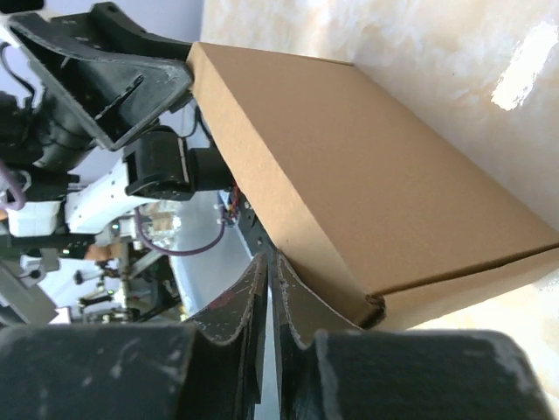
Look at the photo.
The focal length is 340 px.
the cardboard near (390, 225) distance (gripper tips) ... 5.2 cm
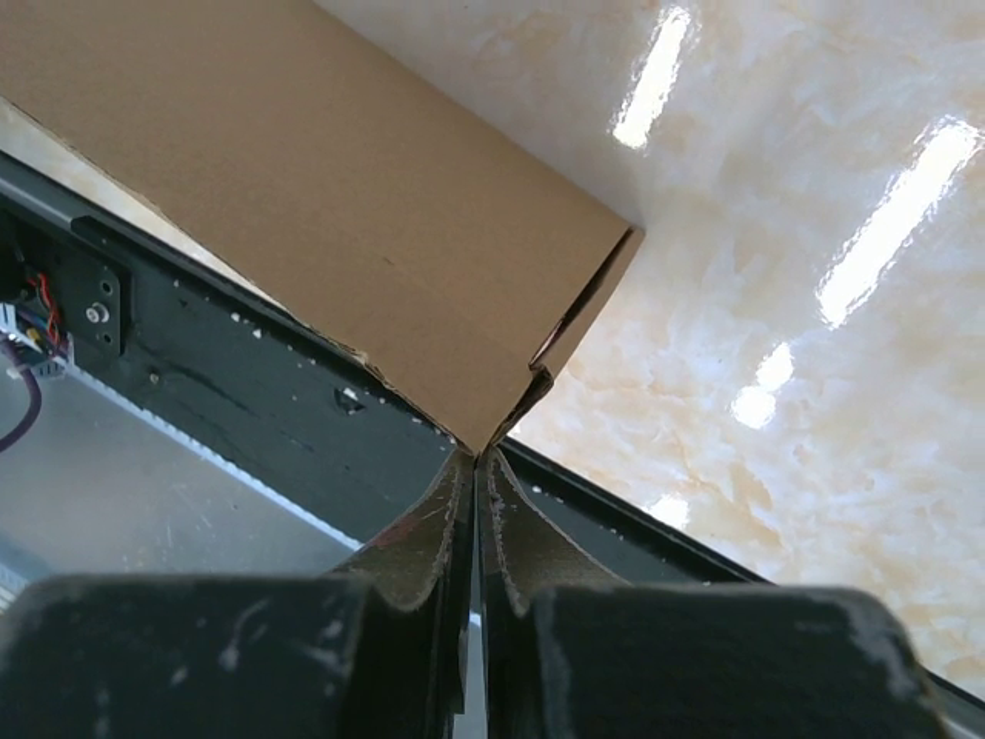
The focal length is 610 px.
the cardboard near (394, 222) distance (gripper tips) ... 7.6 cm
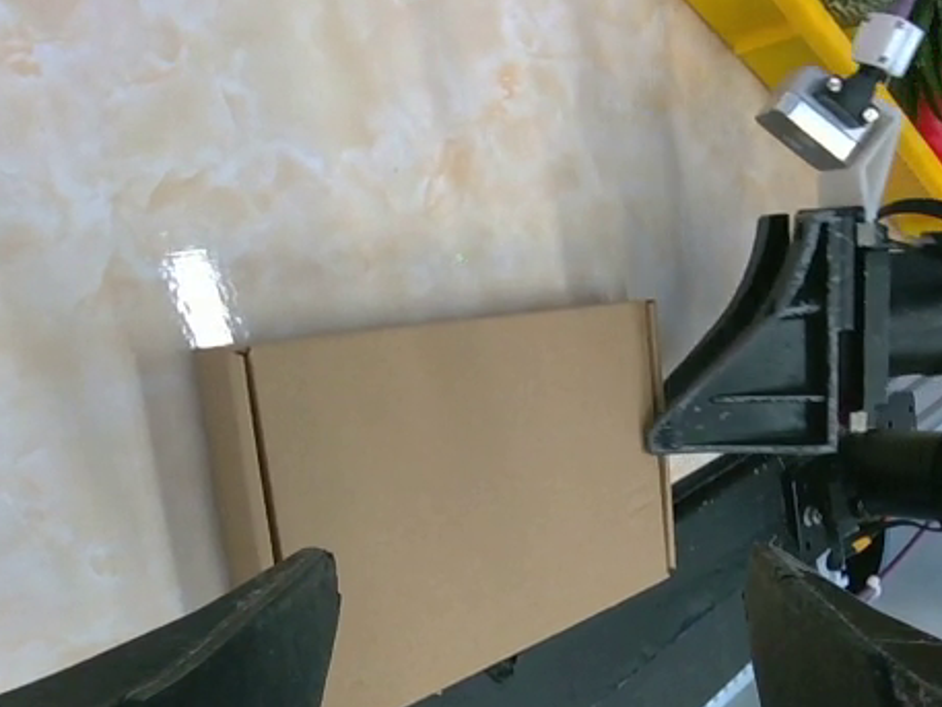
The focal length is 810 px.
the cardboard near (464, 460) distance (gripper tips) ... 15.2 cm
